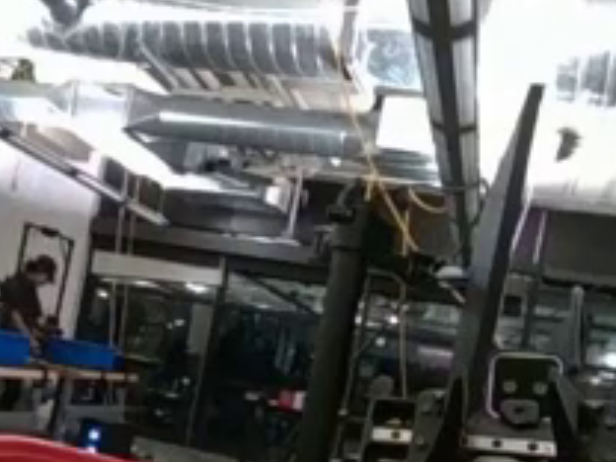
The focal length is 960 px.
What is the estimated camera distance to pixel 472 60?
155.59 inches

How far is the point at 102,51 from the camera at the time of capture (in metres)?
5.24

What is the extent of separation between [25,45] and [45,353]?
180.1 cm

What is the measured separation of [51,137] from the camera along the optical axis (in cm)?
590.2

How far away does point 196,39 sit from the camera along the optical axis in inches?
201.27

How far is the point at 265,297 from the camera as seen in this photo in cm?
604.3

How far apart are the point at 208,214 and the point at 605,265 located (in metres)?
2.32

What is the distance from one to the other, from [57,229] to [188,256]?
0.84 meters

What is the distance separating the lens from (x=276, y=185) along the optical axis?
621.2cm

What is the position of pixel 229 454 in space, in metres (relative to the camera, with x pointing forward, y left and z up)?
(5.845, 0.478, -1.369)

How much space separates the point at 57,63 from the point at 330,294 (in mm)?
4671

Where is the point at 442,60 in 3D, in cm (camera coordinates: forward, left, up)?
(380.0, -46.5, 61.5)

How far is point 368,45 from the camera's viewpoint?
5.04 metres

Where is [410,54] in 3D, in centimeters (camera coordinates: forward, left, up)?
(506.5, -46.6, 85.6)

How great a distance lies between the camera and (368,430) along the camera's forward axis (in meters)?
0.65

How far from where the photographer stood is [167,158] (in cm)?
615.3
